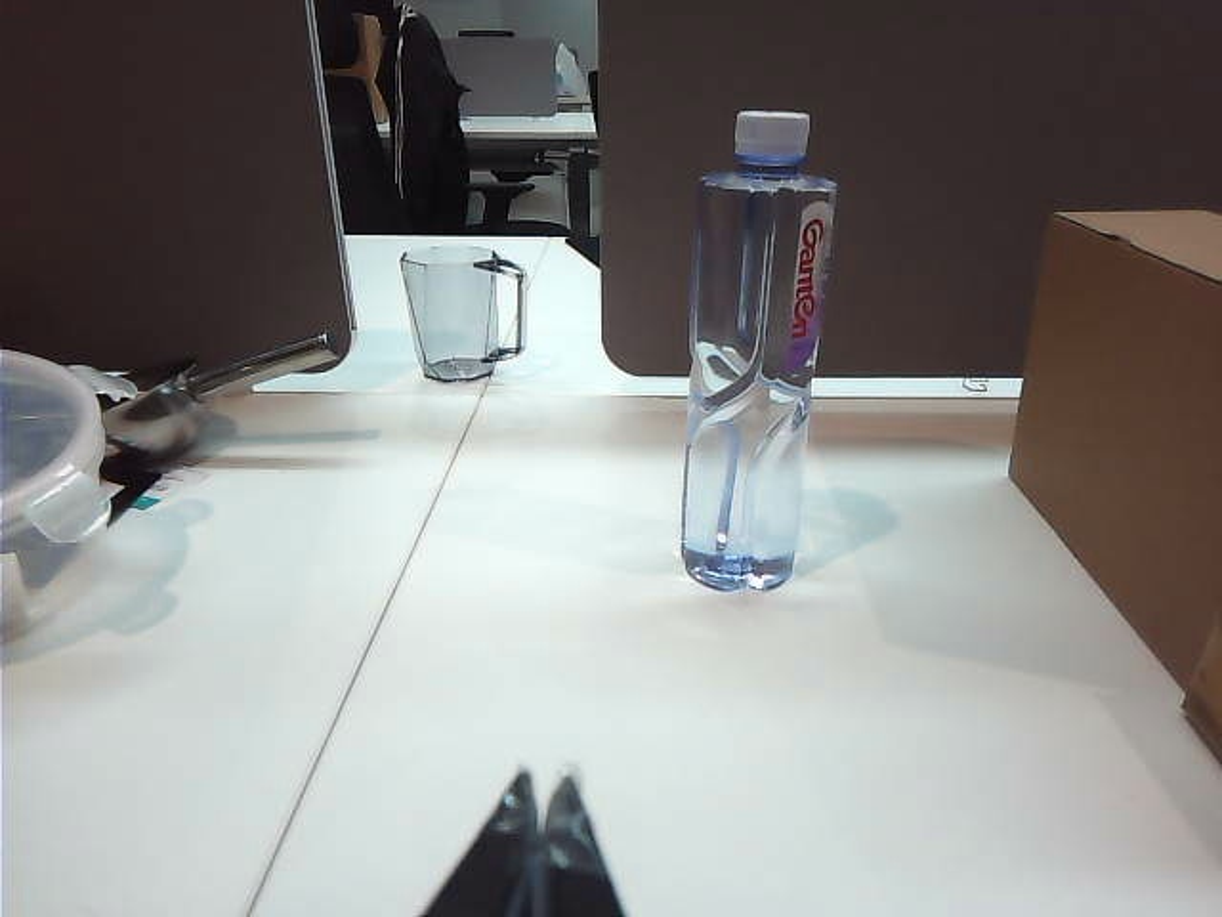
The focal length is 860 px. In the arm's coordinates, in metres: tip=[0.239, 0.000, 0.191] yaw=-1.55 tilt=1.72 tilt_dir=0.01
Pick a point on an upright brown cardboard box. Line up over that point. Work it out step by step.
Upright brown cardboard box: pixel (1125, 419)
Spot straight below the gripper: below the image
Offset right in the image ≈ 0.253 m
Offset up in the image ≈ 0.338 m
Image right, in the arm's axes = (cos(yaw), sin(yaw)) = (cos(-1.55), sin(-1.55)) = (0.021, -1.000)
Image up, in the arm's axes = (-sin(yaw), cos(yaw)) = (1.000, 0.021)
Move = offset right × image right + offset up × image up = 0.253 × (0.021, -1.000) + 0.338 × (1.000, 0.021) = (0.343, -0.246) m
Goal = tip + move = (0.239, 0.000) + (0.343, -0.246) = (0.582, -0.246) m
Distance to move = √(0.343² + (-0.246)²) = 0.422 m
Already lined up (within 0.02 m)? 0.422 ≥ 0.02, so no
